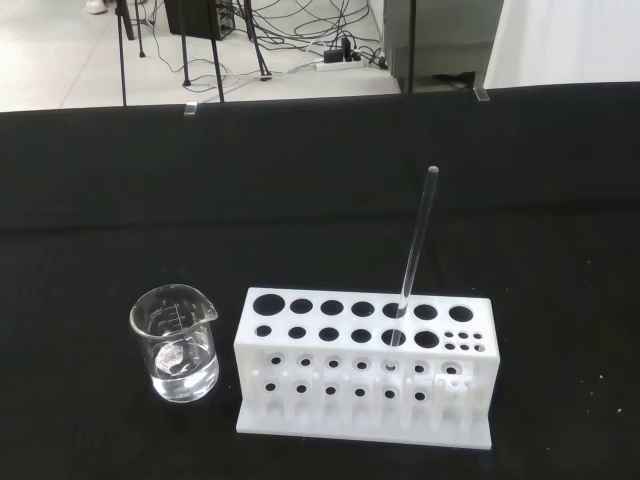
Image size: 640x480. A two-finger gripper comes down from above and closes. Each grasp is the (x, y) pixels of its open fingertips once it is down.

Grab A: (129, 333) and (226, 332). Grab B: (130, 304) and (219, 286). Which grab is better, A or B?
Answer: A

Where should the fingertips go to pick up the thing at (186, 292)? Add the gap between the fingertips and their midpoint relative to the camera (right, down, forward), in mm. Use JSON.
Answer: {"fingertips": [[127, 344], [224, 315]], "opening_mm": 90, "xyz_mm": [-135, 82, 569]}

